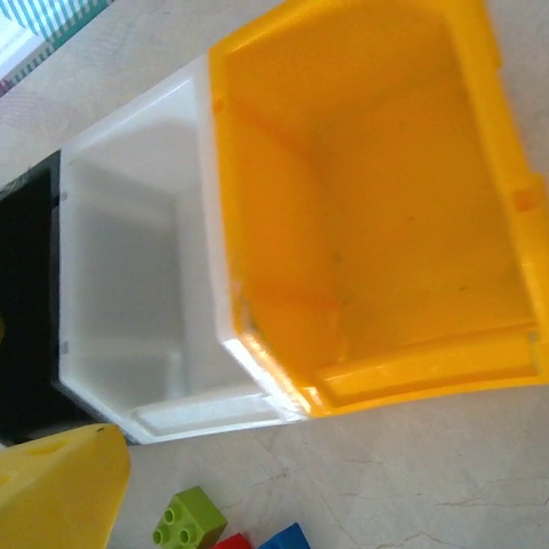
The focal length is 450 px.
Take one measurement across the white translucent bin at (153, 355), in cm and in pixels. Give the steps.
Physical span: about 18.9 cm
Edge pixels: (106, 118), (192, 435)
Apparent span = sqrt((192 - 106)^2 + (435 - 118)^2) = 328 px
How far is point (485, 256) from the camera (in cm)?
21.4
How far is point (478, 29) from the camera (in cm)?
16.4
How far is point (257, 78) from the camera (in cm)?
22.8
